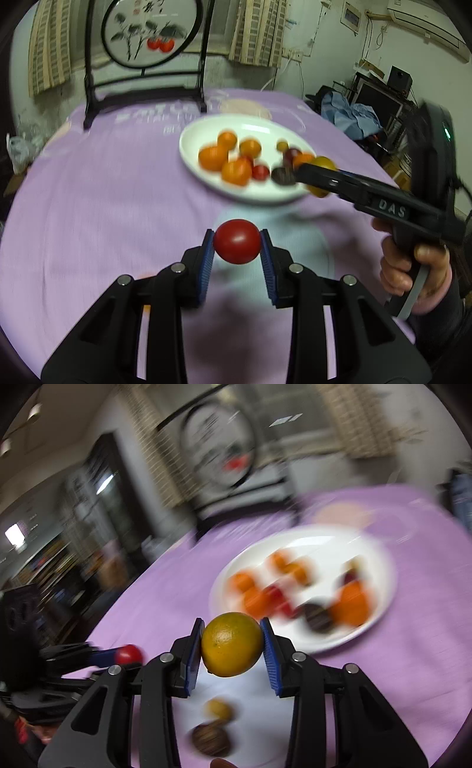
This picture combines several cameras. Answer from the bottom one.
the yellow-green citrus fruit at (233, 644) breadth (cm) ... 3.7
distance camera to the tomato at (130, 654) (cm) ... 13.6
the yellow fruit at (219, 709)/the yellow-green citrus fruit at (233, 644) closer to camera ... yellow-green citrus fruit
